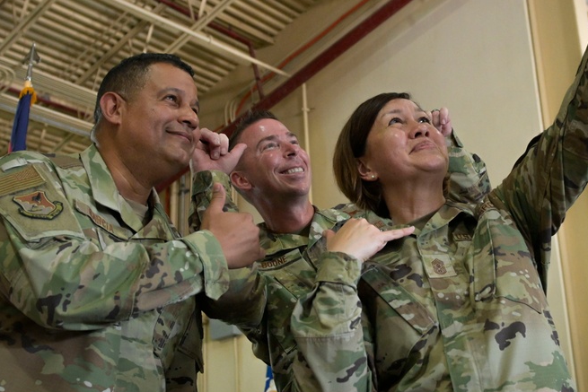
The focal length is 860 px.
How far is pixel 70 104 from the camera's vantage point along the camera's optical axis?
8140mm

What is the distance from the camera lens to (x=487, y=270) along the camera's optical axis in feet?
6.40

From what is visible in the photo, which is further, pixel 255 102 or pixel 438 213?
pixel 255 102

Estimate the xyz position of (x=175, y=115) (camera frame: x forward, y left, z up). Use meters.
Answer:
(2.30, 0.32, 0.22)

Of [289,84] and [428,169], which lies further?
[289,84]

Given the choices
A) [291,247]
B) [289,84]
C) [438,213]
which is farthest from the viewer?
[289,84]

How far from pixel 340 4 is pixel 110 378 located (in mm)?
5836

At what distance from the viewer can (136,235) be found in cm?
218

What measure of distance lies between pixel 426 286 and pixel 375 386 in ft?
0.85

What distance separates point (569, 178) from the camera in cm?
190

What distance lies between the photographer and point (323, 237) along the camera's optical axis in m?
2.43

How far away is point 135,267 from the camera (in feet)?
6.00

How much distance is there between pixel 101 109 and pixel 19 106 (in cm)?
377

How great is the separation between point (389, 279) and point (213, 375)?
578cm

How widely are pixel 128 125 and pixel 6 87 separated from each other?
5530mm

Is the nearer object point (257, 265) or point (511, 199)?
point (511, 199)

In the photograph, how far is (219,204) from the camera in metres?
2.17

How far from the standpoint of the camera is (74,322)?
177 cm

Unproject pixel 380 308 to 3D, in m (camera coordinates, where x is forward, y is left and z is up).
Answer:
(2.03, -0.20, -0.26)

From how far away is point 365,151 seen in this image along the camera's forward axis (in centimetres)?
243

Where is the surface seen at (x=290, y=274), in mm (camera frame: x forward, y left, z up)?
(2417, 10, -221)

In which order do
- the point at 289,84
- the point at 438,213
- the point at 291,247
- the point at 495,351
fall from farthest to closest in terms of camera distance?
the point at 289,84 > the point at 291,247 > the point at 438,213 > the point at 495,351

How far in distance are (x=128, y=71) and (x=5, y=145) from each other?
282 inches
